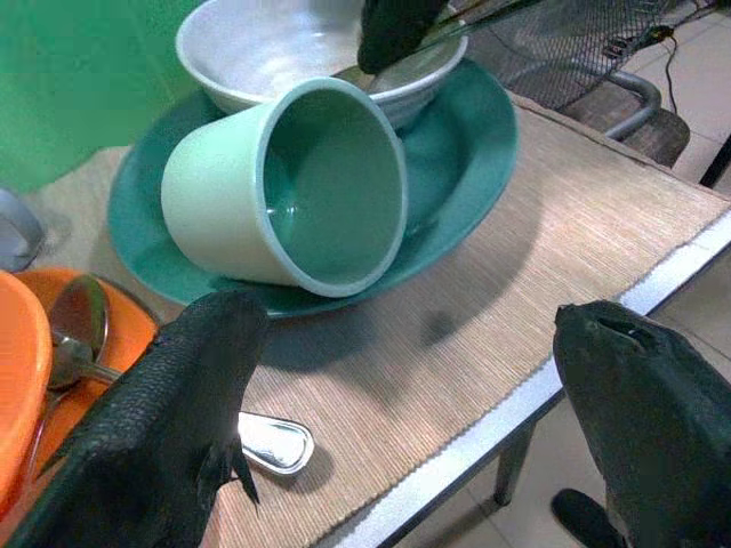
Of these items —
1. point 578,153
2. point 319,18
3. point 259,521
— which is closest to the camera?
point 259,521

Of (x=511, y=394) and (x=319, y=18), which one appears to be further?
(x=319, y=18)

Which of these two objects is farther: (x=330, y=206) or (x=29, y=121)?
(x=29, y=121)

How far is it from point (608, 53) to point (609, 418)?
771 millimetres

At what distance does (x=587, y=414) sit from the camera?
0.279ft

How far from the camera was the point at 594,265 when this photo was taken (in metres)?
0.210

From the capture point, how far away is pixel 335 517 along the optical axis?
0.168 meters

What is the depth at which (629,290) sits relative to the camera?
19.9 cm

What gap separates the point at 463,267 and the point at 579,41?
0.594 metres

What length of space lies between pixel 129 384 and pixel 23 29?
31.8 centimetres

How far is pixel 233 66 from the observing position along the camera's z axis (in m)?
0.279

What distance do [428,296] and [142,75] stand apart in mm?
260

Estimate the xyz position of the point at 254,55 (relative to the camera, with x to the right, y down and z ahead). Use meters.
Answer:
(-0.071, -0.139, 0.289)

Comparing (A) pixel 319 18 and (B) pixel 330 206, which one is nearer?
(B) pixel 330 206

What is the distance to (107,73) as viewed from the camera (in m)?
0.310

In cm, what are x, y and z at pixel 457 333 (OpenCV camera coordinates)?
(3.9, 2.5, 20.3)

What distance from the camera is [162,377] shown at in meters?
0.063

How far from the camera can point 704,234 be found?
0.209 meters

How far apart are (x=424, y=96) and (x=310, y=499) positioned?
7.35 inches

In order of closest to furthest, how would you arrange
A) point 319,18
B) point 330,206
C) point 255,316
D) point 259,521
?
1. point 255,316
2. point 259,521
3. point 330,206
4. point 319,18

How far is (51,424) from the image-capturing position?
0.658 ft

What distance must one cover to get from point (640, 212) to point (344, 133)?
0.482 feet

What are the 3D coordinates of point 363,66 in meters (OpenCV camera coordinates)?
(-0.002, -0.118, 0.260)
